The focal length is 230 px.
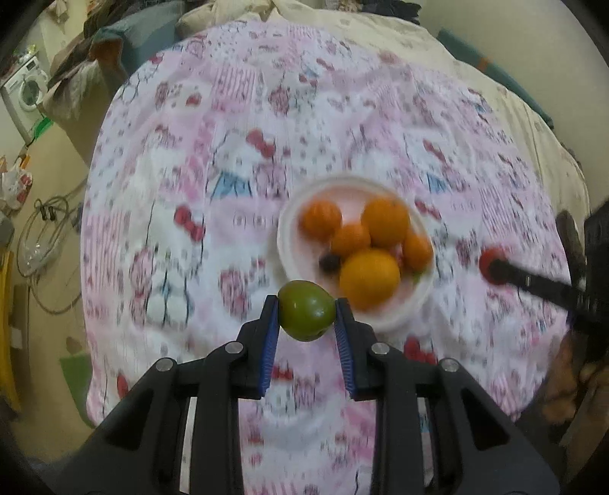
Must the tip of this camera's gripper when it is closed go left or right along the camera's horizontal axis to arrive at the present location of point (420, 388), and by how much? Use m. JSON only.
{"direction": "right", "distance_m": 0.038}

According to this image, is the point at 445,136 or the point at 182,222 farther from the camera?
the point at 445,136

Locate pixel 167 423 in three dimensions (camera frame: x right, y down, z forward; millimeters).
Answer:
(-40, 52, 43)

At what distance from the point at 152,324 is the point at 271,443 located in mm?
162

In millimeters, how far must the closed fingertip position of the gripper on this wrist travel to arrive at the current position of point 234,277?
120

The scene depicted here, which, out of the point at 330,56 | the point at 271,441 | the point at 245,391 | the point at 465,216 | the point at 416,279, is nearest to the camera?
the point at 245,391

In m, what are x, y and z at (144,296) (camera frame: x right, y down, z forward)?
(-0.159, 0.051, 0.187)

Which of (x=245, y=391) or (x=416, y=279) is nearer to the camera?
(x=245, y=391)

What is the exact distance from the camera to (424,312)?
0.25m

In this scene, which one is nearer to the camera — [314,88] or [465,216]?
[465,216]

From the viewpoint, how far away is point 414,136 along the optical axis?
1.270 feet

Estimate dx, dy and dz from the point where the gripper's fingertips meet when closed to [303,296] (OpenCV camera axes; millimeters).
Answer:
(-1, -10, -20)

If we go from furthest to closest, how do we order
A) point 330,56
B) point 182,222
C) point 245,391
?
point 330,56
point 182,222
point 245,391

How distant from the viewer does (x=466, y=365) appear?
0.22 meters

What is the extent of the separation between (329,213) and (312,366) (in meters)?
0.16

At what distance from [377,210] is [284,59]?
0.40 meters

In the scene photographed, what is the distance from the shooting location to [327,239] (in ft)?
0.89

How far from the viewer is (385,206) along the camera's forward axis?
0.841 feet

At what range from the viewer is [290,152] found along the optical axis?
309 millimetres

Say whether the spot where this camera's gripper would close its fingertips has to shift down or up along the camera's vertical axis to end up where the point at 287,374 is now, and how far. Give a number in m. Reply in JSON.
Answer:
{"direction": "down", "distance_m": 0.091}

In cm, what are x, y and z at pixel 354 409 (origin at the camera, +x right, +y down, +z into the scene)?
(5.0, 17.2, 19.7)

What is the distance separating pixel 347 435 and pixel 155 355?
20.5cm

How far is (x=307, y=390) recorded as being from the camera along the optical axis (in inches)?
7.82

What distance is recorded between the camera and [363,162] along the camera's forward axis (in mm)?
336

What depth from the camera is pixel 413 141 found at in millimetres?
380

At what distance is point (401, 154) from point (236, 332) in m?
0.37

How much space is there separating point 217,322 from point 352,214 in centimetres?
20.8
